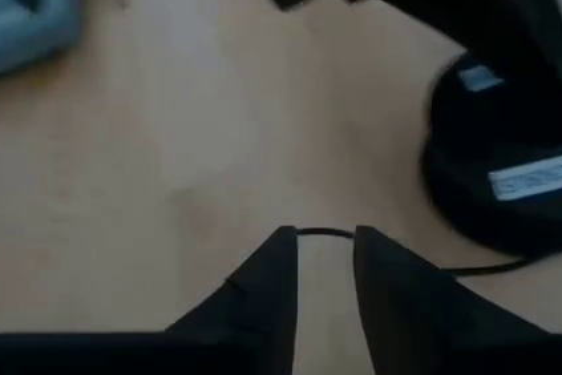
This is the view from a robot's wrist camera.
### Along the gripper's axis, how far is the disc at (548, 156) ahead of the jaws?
About 2.7cm, forward only.

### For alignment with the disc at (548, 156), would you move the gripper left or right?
Right!

